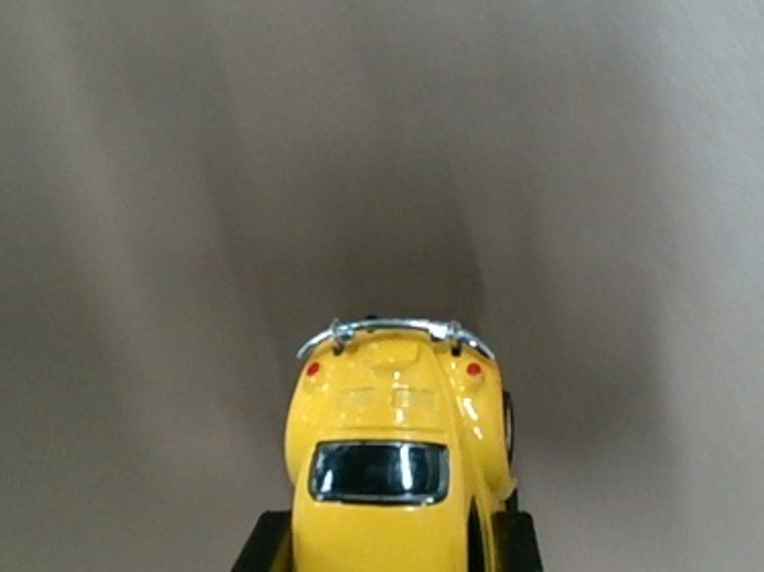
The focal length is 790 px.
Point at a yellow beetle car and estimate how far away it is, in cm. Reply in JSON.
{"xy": [399, 446], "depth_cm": 14.2}
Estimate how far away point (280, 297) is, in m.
0.190
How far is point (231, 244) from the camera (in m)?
0.189
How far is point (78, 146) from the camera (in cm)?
19.0
